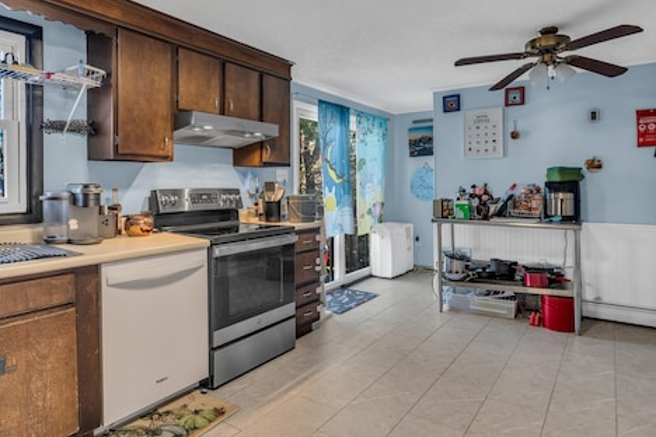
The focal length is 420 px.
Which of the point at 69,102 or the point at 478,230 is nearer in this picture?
the point at 69,102

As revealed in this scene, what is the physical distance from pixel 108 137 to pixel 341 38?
1690mm

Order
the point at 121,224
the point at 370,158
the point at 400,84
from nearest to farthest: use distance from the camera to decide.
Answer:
1. the point at 121,224
2. the point at 400,84
3. the point at 370,158

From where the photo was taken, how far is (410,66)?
366 cm

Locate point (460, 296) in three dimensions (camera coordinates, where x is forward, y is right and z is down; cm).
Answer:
(416, 130, 75)

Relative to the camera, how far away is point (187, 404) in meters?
2.45

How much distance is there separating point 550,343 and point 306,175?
2645 mm

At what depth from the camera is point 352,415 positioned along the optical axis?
2346 millimetres

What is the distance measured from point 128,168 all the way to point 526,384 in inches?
114

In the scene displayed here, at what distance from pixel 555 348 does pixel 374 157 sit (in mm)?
3193

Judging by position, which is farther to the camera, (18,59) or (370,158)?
(370,158)

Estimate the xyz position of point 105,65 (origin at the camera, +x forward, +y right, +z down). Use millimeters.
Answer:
(2397, -1296, -901)

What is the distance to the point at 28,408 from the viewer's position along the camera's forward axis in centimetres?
183

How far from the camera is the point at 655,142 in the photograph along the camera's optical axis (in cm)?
350

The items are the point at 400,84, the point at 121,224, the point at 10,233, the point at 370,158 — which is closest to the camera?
the point at 10,233

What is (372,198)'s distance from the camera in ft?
18.3

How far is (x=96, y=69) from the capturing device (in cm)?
227

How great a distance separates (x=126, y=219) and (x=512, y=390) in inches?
102

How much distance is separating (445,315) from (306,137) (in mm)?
2237

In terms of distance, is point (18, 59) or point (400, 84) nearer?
point (18, 59)

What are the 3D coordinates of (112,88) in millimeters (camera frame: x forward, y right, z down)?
(2403, -1253, -761)

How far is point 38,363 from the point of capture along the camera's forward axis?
72.9 inches

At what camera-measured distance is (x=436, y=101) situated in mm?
4627
